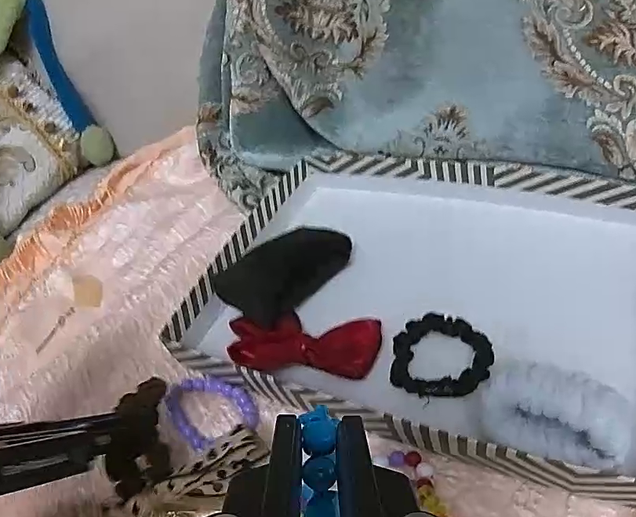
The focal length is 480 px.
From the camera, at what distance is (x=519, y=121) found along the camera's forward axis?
1.218 feet

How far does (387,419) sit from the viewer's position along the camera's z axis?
0.24m

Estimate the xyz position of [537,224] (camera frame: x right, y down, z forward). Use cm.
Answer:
(17.2, -2.9, 35.2)

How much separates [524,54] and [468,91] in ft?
0.21

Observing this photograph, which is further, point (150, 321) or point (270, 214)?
point (270, 214)

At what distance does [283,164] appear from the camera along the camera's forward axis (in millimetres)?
496

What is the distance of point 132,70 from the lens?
686mm

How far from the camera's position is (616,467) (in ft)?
0.60

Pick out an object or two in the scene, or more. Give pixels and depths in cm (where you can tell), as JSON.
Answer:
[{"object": "striped tray", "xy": [459, 180], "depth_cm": 38.7}, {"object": "blue bead bracelet", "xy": [318, 469]}, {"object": "black bow", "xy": [287, 266], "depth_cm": 34.7}]

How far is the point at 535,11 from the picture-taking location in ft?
1.08

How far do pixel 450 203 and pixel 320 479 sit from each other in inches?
12.77

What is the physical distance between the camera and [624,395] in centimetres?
23.3

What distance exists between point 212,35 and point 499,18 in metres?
0.31

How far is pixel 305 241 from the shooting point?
0.36 metres

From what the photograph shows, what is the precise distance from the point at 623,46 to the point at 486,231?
0.20m

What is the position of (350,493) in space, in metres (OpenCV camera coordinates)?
(0.007, 0.046, 0.087)

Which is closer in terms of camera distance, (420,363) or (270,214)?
(420,363)

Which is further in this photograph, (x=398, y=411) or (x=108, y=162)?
(x=108, y=162)
